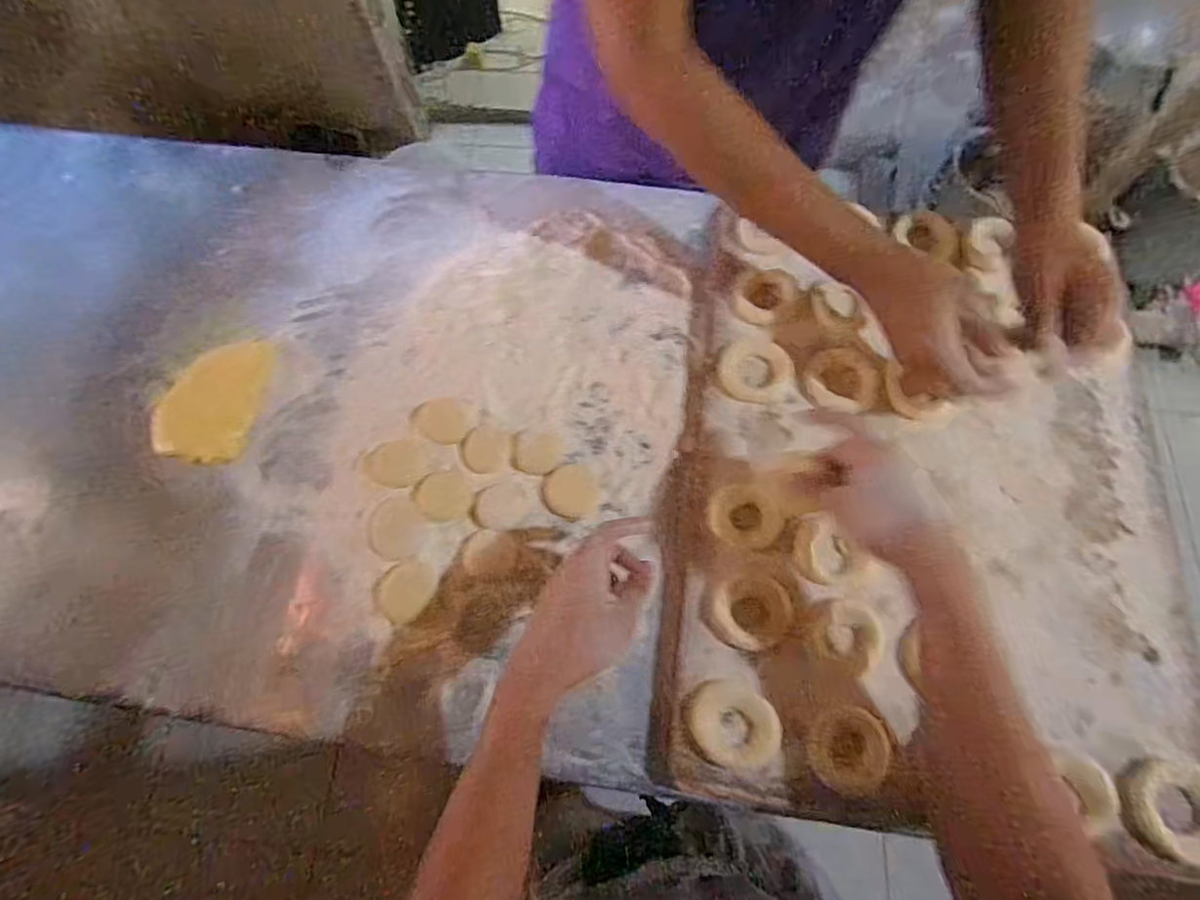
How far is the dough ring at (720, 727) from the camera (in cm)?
47.7
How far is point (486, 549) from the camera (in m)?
0.55
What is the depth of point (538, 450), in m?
0.58
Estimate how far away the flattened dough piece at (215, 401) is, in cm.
61.5
